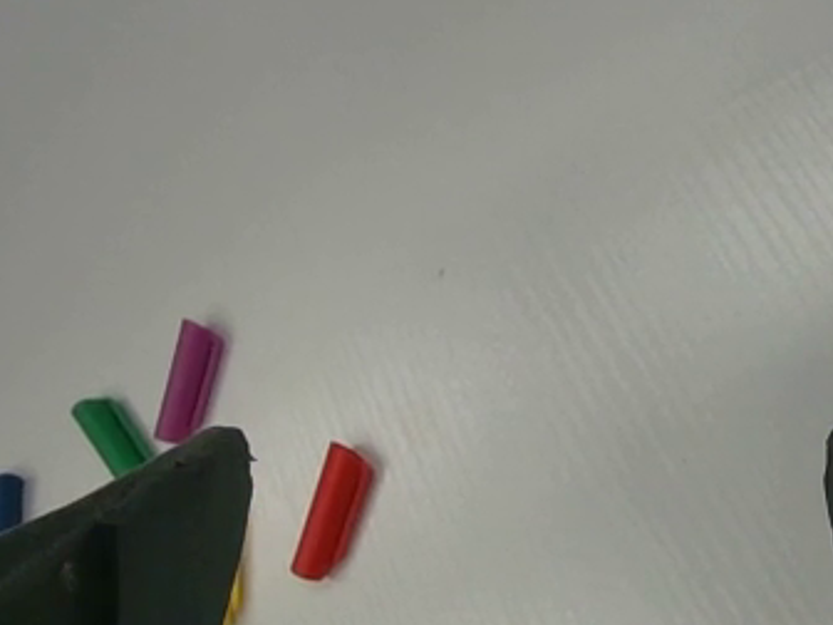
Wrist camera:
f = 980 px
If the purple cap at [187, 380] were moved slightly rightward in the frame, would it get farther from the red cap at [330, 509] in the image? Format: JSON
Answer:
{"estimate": "no"}
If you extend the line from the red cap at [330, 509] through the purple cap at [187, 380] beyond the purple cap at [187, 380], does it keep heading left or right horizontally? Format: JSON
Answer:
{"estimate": "left"}
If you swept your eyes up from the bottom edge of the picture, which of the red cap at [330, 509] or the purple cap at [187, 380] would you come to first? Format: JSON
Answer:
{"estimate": "the red cap"}
